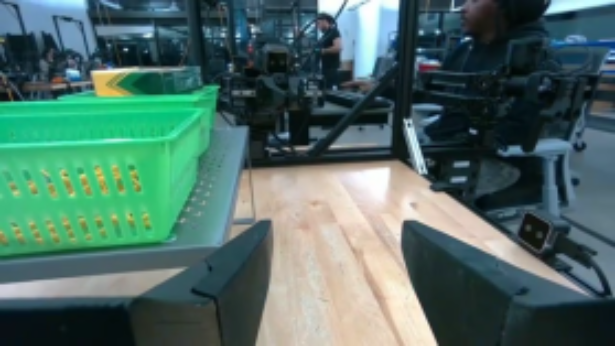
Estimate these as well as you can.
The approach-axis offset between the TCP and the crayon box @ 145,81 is 25 cm.
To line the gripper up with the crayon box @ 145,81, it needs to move 19 cm left.
